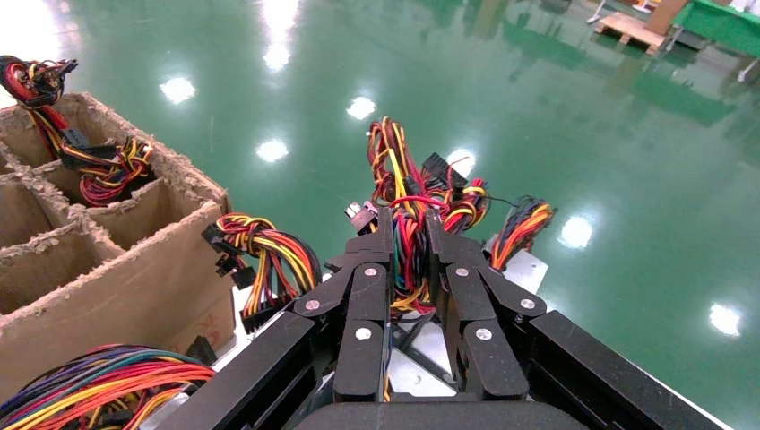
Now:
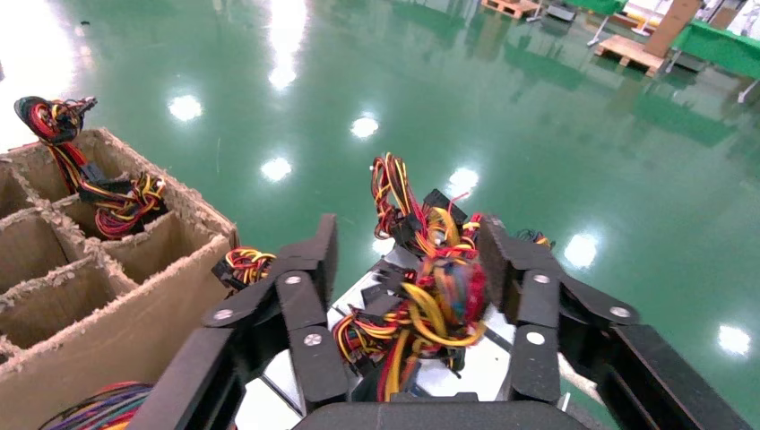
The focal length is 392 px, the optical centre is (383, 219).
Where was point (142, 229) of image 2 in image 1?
[130, 196]
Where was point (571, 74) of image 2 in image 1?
[570, 53]
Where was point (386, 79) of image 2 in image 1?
[383, 56]
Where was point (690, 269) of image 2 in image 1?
[686, 247]
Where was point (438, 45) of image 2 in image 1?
[436, 22]
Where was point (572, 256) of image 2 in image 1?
[568, 235]
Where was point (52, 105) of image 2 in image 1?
[29, 65]
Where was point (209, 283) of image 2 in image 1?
[200, 248]
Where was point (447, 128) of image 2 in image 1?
[445, 107]
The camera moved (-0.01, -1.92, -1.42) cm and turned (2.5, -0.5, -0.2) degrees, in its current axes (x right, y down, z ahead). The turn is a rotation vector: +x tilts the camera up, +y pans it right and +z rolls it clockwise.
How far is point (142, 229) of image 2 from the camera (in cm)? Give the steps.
Same point in image 1: (130, 196)
Lens distortion: small
Without the rotation = (130, 196) rotated by (-2.5, 0.5, 0.2) degrees = (135, 212)
Parallax in y = 212 - 229 = -17 px
Pixels from centre = 212 - 219 = -7 px
Depth = (focal length × move down - pixels from centre × move ahead) / parallax = (392 × (-1.92) - (-7) × (-1.42)) / (-17) = (-752.64 - 9.94) / (-17) = -762.58 / (-17) = 44.9 cm
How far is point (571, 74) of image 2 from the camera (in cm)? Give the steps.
Same point in image 1: (570, 53)
Lens distortion: small
Without the rotation = (570, 53) rotated by (-2.5, 0.5, 0.2) degrees = (571, 73)
Parallax in y = 73 - 74 = -1 px, too small to triangulate
Depth by eye ≈ 461.7 cm
